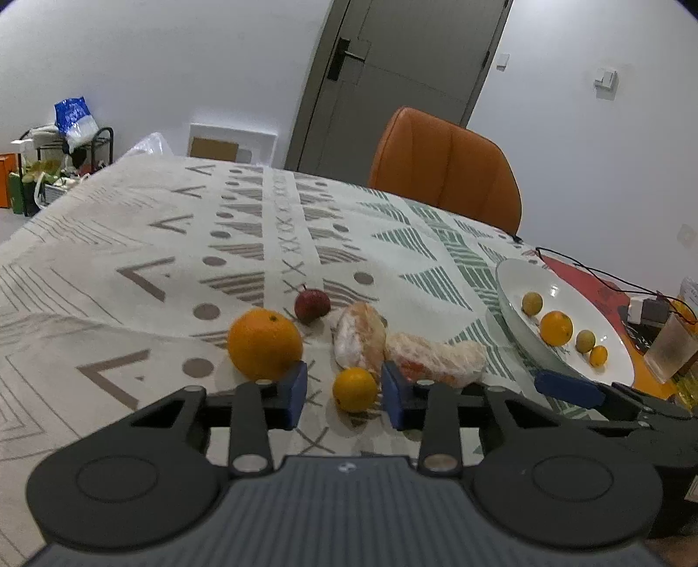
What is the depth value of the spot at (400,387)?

10.9 cm.

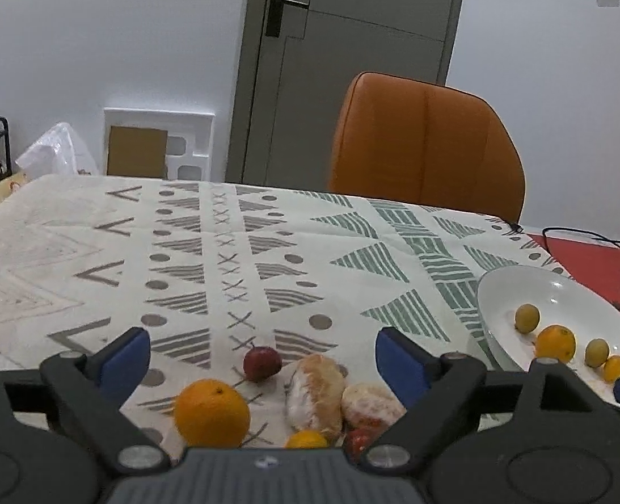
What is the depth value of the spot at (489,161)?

86.3 cm.

